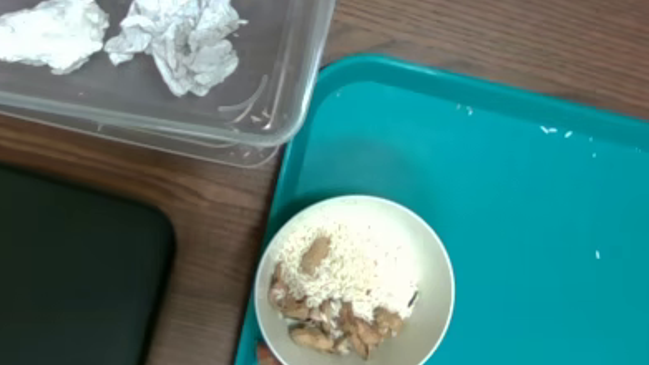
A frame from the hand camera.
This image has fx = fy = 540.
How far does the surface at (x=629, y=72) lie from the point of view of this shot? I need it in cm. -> 38.8 cm
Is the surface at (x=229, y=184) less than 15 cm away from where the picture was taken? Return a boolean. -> false
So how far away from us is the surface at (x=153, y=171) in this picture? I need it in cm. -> 34.7 cm
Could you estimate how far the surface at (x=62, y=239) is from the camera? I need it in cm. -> 33.9 cm
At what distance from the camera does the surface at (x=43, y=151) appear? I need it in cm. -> 33.7 cm
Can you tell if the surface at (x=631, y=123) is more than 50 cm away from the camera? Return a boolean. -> false
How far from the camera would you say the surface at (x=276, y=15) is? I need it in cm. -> 34.8 cm
